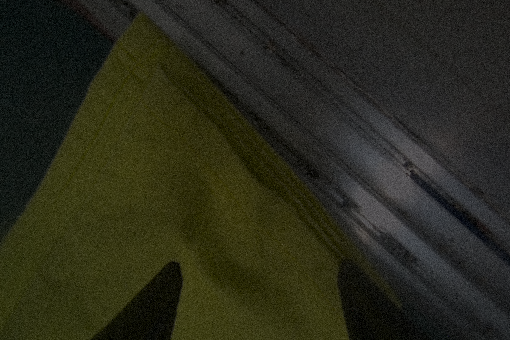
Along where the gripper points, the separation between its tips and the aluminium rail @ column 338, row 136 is 47 millimeters.
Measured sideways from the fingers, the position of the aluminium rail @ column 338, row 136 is 47 millimeters to the right.
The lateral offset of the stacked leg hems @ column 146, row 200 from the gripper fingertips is 62 millimeters to the left.
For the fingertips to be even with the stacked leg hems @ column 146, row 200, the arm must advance 32 millimeters.
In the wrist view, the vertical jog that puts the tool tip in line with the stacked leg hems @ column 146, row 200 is 15 millimeters up.
